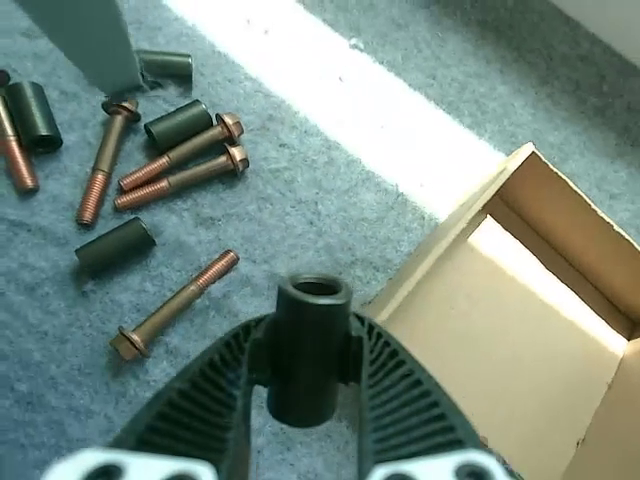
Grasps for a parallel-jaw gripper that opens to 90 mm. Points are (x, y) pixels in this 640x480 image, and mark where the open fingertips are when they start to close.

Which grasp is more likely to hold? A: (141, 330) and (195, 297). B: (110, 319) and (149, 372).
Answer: B

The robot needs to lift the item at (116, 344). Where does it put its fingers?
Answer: [[157, 281], [207, 321]]

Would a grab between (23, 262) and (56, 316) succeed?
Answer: No

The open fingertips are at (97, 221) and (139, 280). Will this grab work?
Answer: Yes

